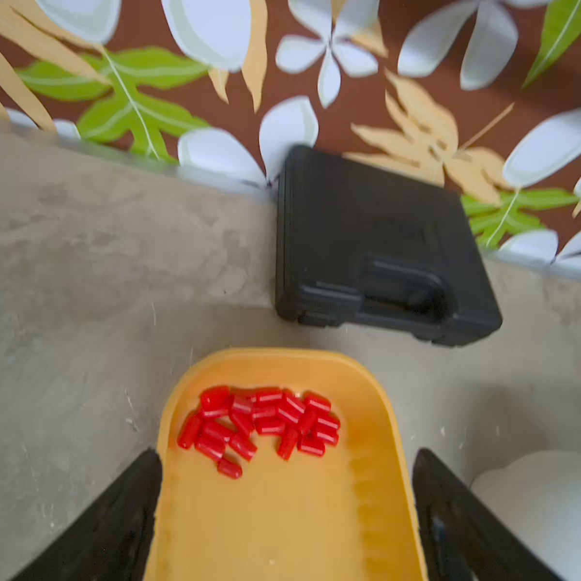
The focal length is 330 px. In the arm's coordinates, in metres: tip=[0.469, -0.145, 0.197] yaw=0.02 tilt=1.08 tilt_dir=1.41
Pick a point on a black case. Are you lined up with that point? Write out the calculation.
Black case: pixel (376, 252)
Where the gripper would land if lowered straight down: (214, 496)
Error right in the image: about 0.124 m
Error up in the image: about 0.189 m
Image right, in the arm's axes = (cos(yaw), sin(yaw)) = (cos(0.02), sin(0.02)) = (1.000, 0.020)
Image up, in the arm's axes = (-sin(yaw), cos(yaw)) = (-0.020, 1.000)
Move = error right * image right + error up * image up = 0.124 * (1.000, 0.020) + 0.189 * (-0.020, 1.000) = (0.120, 0.191) m
Target = tip + move = (0.469, -0.145) + (0.120, 0.191) = (0.589, 0.046) m
Length of the move = sqrt(0.120^2 + 0.191^2) = 0.226 m
Lined up (within 0.02 m)? 0.226 >= 0.02, so no
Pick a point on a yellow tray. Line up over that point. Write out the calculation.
Yellow tray: pixel (315, 519)
Where the gripper would land if lowered straight down: (214, 496)
Error right in the image: about 0.079 m
Error up in the image: about -0.014 m
Image right, in the arm's axes = (cos(yaw), sin(yaw)) = (cos(0.02), sin(0.02)) = (1.000, 0.020)
Image up, in the arm's axes = (-sin(yaw), cos(yaw)) = (-0.020, 1.000)
Move = error right * image right + error up * image up = 0.079 * (1.000, 0.020) + (-0.014) * (-0.020, 1.000) = (0.079, -0.012) m
Target = tip + move = (0.469, -0.145) + (0.079, -0.012) = (0.548, -0.157) m
Length of the move = sqrt(0.079^2 + (-0.012)^2) = 0.080 m
Lined up to begin with (within 0.02 m)? 0.080 >= 0.02, so no
